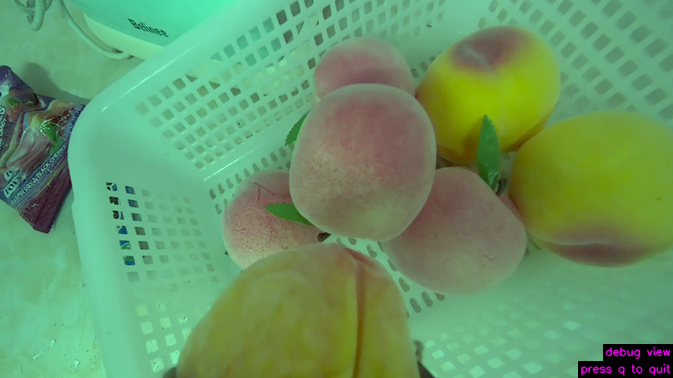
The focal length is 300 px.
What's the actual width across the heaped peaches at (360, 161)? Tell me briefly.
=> The span of the heaped peaches at (360, 161) from edge to edge is 7.0 cm.
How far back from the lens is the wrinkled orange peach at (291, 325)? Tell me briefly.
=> From the lens, the wrinkled orange peach at (291, 325) is about 7.4 cm away.
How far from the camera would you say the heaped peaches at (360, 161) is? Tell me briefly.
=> The distance from the camera to the heaped peaches at (360, 161) is 13.4 cm.
